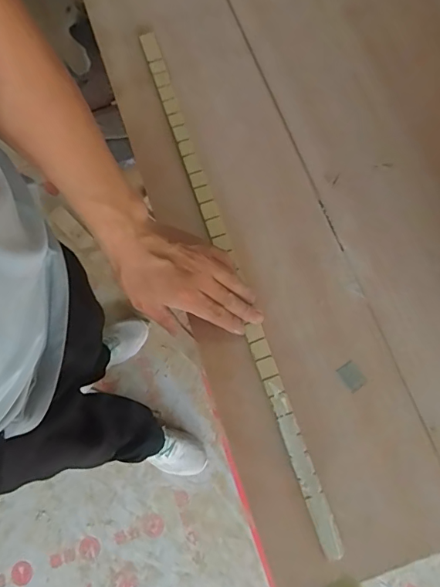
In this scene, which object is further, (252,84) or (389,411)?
(252,84)

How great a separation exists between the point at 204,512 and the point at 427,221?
0.931 meters

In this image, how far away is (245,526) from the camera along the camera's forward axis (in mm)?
1131

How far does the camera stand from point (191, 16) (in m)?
0.644

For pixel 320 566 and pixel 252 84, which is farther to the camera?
pixel 252 84

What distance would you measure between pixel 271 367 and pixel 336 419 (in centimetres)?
8.7

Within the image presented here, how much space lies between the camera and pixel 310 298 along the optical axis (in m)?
0.524

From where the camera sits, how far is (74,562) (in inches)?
44.37

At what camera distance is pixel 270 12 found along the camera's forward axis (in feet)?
2.107

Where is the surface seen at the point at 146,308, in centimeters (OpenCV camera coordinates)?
(-7.6, 1.6, 46.9)

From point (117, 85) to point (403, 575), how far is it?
1.222 m

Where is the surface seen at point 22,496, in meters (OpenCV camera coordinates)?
(-0.508, 0.520, 1.166)

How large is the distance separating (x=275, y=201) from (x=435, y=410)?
29.7 cm

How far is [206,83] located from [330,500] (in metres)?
0.527

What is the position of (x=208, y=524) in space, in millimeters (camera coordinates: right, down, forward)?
(-28, 582, 1145)

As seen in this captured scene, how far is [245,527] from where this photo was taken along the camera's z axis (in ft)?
3.710

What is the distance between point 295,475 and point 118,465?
84.5 centimetres

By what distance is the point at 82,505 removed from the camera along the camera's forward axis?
3.804 ft

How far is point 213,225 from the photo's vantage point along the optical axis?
549 mm

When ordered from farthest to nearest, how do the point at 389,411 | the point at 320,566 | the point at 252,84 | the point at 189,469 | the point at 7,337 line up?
the point at 189,469 > the point at 252,84 > the point at 389,411 > the point at 320,566 > the point at 7,337

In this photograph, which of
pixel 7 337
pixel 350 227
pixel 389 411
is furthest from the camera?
pixel 350 227

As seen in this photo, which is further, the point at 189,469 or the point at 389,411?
the point at 189,469

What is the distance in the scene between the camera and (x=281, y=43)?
0.631 meters
